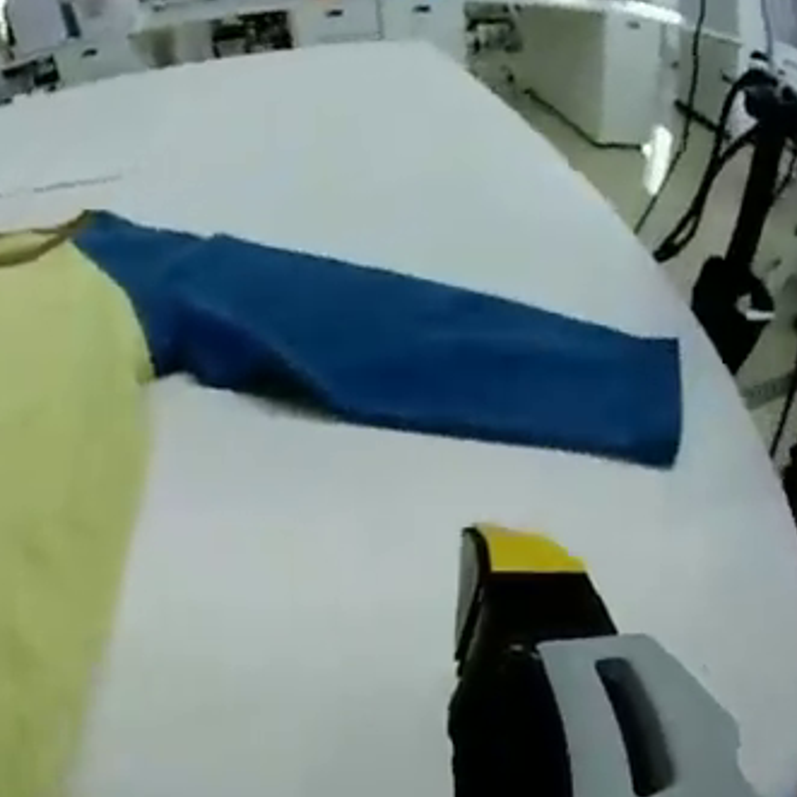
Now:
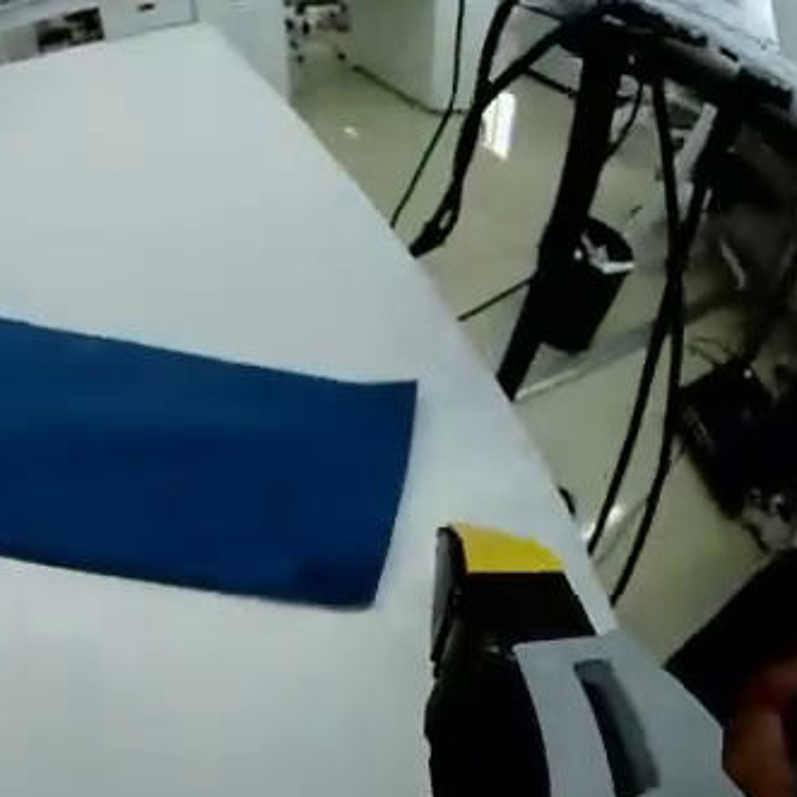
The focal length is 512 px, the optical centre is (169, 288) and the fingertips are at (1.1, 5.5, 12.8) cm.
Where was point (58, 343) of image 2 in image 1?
[432, 291]
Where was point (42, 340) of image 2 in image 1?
[422, 287]
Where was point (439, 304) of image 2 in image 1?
[678, 298]
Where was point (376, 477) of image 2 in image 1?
[660, 409]
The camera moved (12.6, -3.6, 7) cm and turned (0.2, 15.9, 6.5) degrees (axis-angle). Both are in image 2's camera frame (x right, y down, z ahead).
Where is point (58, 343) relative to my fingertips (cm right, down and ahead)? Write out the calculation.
In image 1: (432, 291)
Lens distortion: too large to triangulate
Depth ≈ 22.4 cm
Right of the camera = (x - centre x) × depth / focal length = (58 - 169) × 22.4 / 512 = -4.9 cm
Down from the camera = (y - centre y) × depth / focal length = (343 - 288) × 22.4 / 512 = 2.4 cm
From the fingertips = (right, down, depth) - fingertips = (-4.9, 2.4, 22.4) - (1.1, 5.5, 12.8) = (-6.0, -3.1, 9.6) cm
Between the fingers? no
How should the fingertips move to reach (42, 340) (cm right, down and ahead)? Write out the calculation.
In image 1: (422, 287)
Lens distortion: too large to triangulate
Depth ≈ 22.7 cm
Right of the camera ≈ -5.8 cm
Down from the camera ≈ 2.4 cm
From the fingertips = (right, down, depth) - fingertips = (-5.8, 2.4, 22.7) - (1.1, 5.5, 12.8) = (-6.9, -3.1, 9.9) cm
Between the fingers? no
